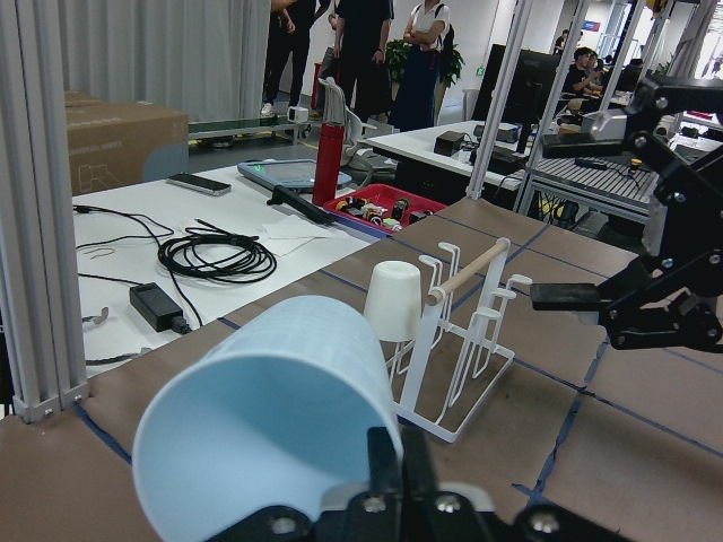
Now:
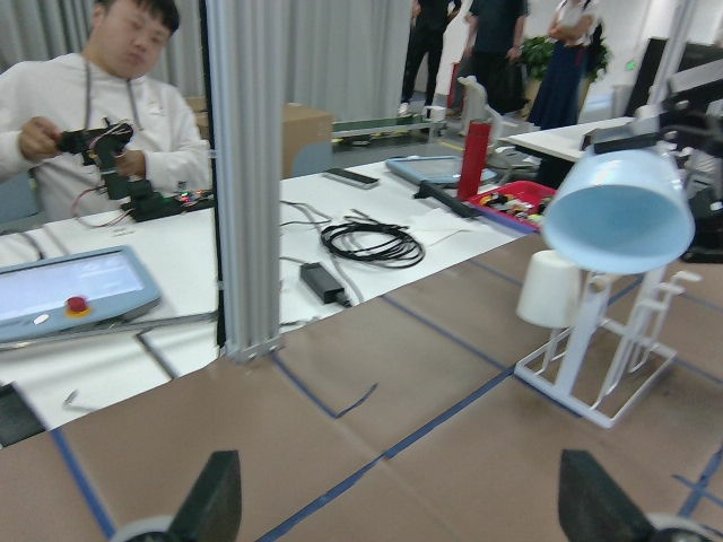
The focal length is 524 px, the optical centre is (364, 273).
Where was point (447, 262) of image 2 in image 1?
[299, 273]
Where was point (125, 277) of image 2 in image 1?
out of view
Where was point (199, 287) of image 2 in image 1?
out of view
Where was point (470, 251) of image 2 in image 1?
[324, 260]
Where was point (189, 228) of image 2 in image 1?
out of view
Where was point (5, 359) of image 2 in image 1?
out of view
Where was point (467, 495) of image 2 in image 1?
out of view
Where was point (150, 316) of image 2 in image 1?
out of view
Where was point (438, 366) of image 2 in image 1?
hidden
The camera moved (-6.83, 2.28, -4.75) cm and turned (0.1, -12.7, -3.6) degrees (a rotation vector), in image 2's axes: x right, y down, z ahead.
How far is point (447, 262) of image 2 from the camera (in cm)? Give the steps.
In image 1: (299, 273)
Lens distortion: small
Corrected for the turn = (299, 273) rotated by (-0.1, 12.7, 3.6) degrees = (416, 274)
Disparity in x = 416 − 447 = -31 px
Pixels from centre = 416 − 364 = 52 px
Depth = (focal length × move right − pixels from centre × move ahead) / disparity = (524 × (-6.83) − 52 × (-4.75)) / (-31) = (-3578.92 − (-247)) / (-31) = -3331.92 / (-31) = 107.5 cm
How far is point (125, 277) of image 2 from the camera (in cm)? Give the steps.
In image 1: out of view, so can't triangulate
Estimated depth ≈ 84.7 cm
